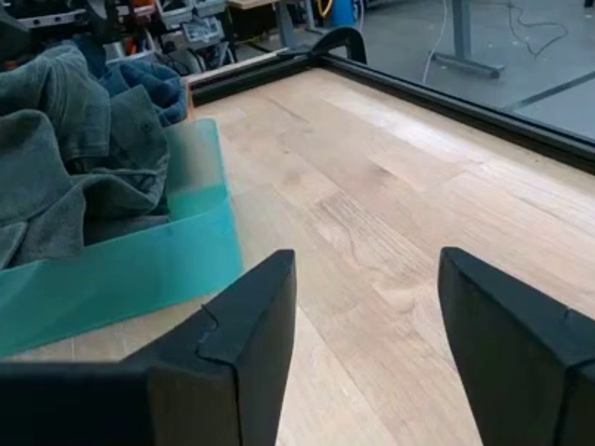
[request] What's the remaining forward stroke to the teal bin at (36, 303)?
[reply] ~0.164m
[request] Does the end effector need a leftward or rightward shift to align with the teal bin?
[reply] left
[request] The teal bin - up or down from the gripper axis in the wrist image?
[reply] down
